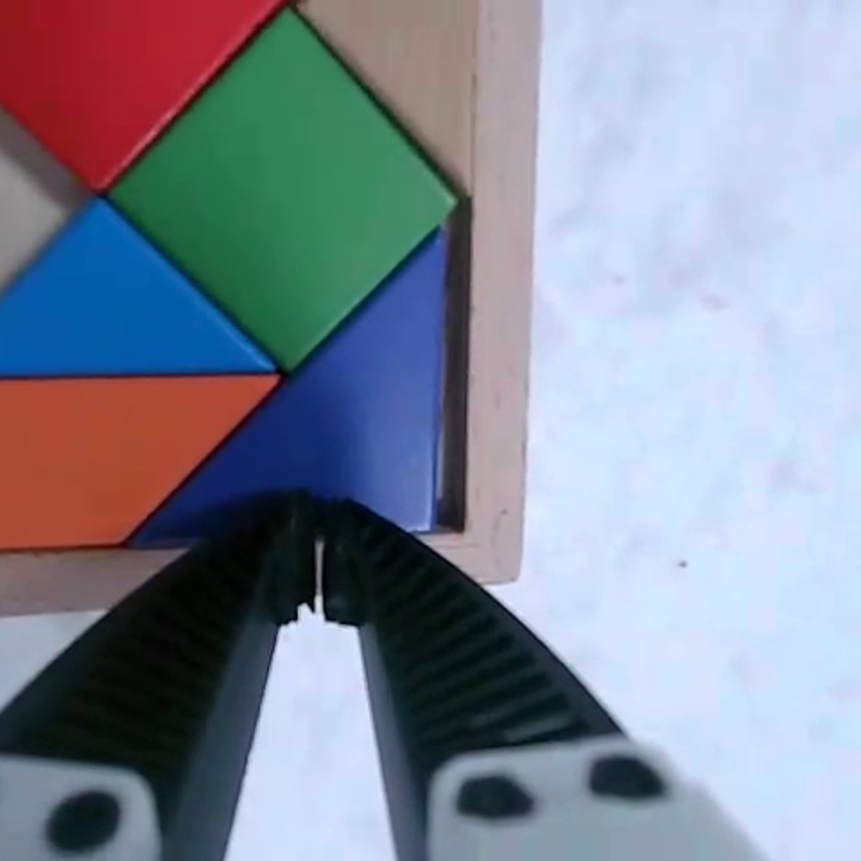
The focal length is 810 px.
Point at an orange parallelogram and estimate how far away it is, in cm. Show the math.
Location: (24, 458)
Opposite edges: (21, 380), (30, 548)
Span in the image = √((30 − 21)² + (548 − 380)²) = 168 px
Physical span ≈ 2.5 cm
Distance = focal length × physical span / span in the image = 810 × 2.5 / 168 = 12.1 cm
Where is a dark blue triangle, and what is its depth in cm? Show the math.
Location: (366, 420)
Opposite edges: (283, 382), (431, 530)
Span in the image = √((431 − 283)² + (530 − 382)²) = 209 px
Physical span ≈ 3.3 cm
Distance = focal length × physical span / span in the image = 810 × 3.3 / 209 = 12.8 cm
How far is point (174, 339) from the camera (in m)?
0.113
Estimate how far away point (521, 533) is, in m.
0.126
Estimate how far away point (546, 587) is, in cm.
13.5
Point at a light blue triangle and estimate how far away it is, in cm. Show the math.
Location: (94, 307)
Opposite edges: (101, 201), (104, 373)
Span in the image = √((104 − 101)² + (373 − 201)²) = 172 px
Physical span ≈ 2.3 cm
Distance = focal length × physical span / span in the image = 810 × 2.3 / 172 = 10.8 cm
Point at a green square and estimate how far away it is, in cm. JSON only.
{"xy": [286, 196], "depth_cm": 11.0}
